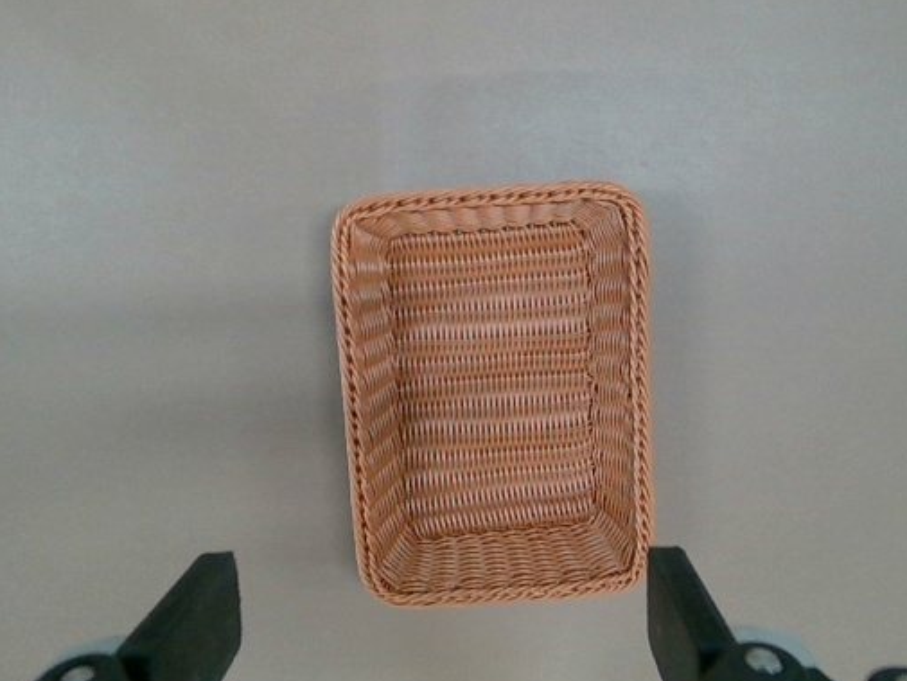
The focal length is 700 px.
the yellow-orange woven tray real width = 9.5in
the yellow-orange woven tray long side = 13.4in
